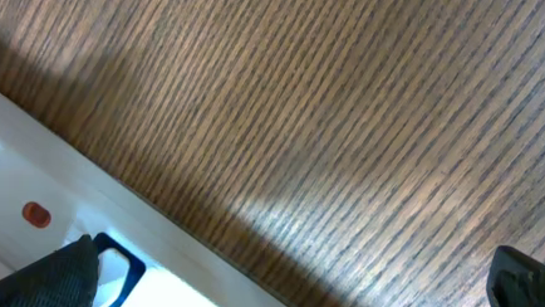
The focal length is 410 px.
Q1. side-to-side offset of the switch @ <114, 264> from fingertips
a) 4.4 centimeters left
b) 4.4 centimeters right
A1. a

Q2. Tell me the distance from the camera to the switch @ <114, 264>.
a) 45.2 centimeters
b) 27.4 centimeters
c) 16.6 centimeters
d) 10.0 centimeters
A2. d

